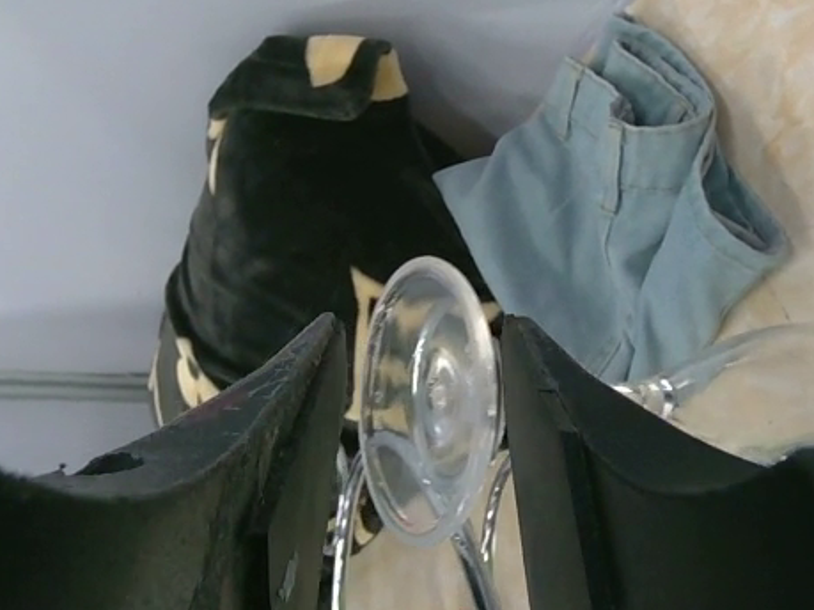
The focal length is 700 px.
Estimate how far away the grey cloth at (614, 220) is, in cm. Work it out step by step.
Actual size ≈ 17.4 cm
Endpoints: (510, 313), (714, 132)
Apparent size = √((714 − 510)² + (313 − 132)²) = 273 px
Distance from the camera = focal length × actual size / apparent size = 700 × 17.4 / 273 = 44.6 cm
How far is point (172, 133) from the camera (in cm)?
61.1
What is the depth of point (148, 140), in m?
0.613
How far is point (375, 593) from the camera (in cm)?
74.7
